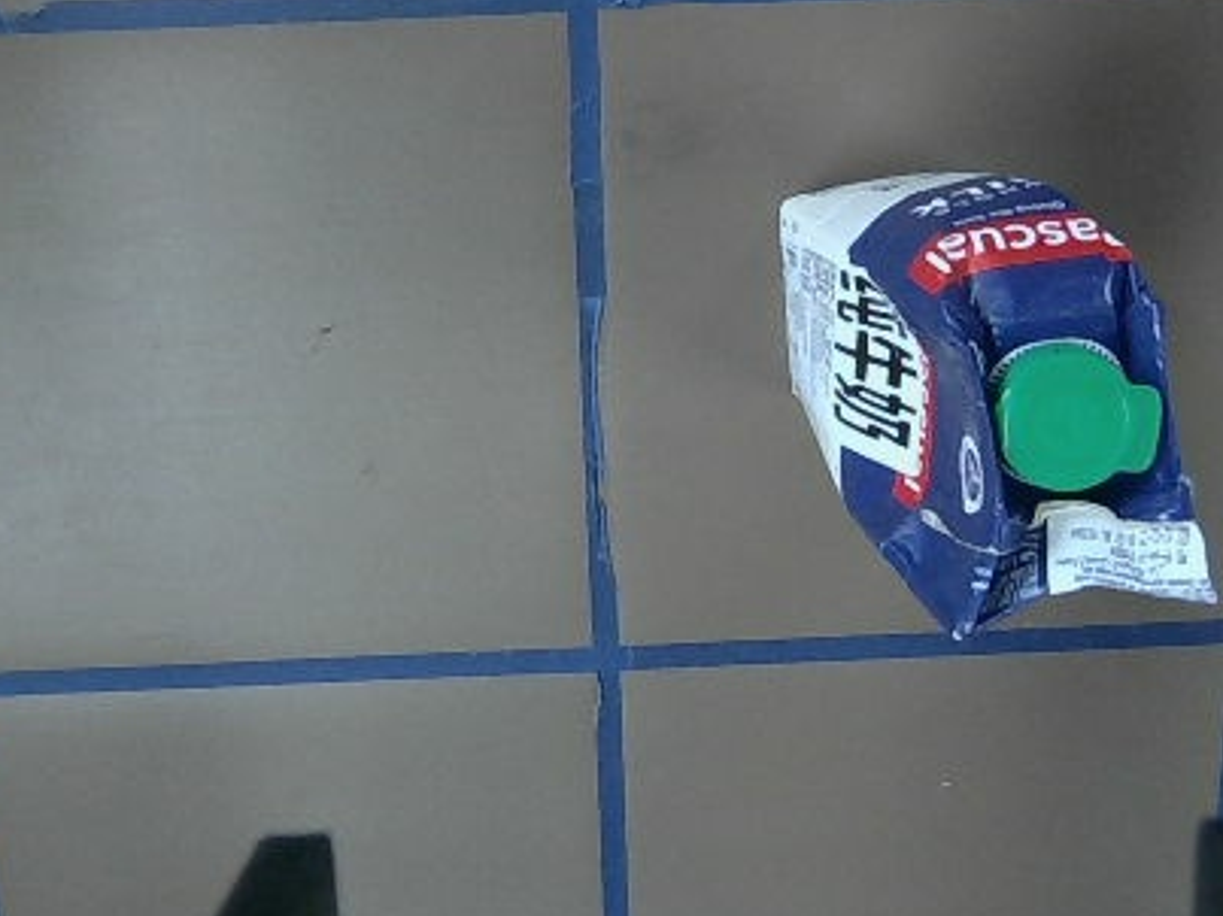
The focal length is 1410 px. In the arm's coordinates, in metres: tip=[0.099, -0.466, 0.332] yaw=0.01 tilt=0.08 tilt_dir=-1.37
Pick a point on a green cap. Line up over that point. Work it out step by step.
Green cap: pixel (1075, 423)
Going straight down, the gripper lands at: (672, 330)
Error right in the picture ≈ 0.081 m
Error up in the picture ≈ 0.012 m (measured in the arm's xy plane; from this camera angle, the point appears below the landing spot)
Picture right, in the arm's axes = (cos(yaw), sin(yaw)) = (cos(0.01), sin(0.01)) = (1.000, 0.010)
Picture up, in the arm's axes = (-sin(yaw), cos(yaw)) = (-0.010, 1.000)
Move = error right × picture right + error up × picture up = 0.081 × (1.000, 0.010) + 0.012 × (-0.010, 1.000) = (0.081, 0.013) m
New position = tip + move = (0.099, -0.466) + (0.081, 0.013) = (0.180, -0.453) m
Length of the move = √(0.081² + 0.013²) = 0.082 m
Lined up to begin with (within 0.02 m)? 0.082 ≥ 0.02, so no
